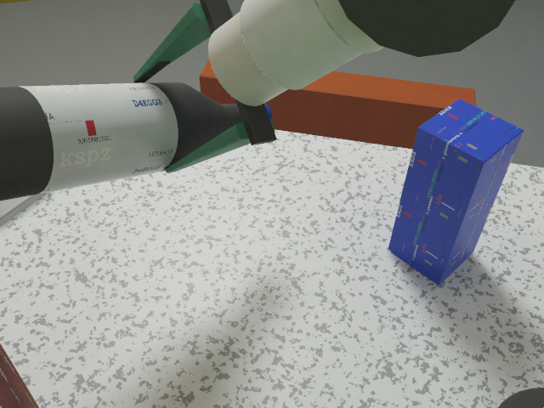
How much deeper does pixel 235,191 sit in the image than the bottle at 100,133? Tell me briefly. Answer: Around 32.0 centimeters, I think.
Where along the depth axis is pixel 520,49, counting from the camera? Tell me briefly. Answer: Around 252.1 centimeters.
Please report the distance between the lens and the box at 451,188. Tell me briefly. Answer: Estimated at 53.2 centimeters.
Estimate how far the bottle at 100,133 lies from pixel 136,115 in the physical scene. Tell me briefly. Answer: About 3.6 centimeters, straight-line.
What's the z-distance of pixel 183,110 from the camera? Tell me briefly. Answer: 46.0 centimeters, roughly.
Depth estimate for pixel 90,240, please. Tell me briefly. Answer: The depth is 65.5 centimeters.
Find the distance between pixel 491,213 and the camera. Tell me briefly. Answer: Around 69.8 centimeters.
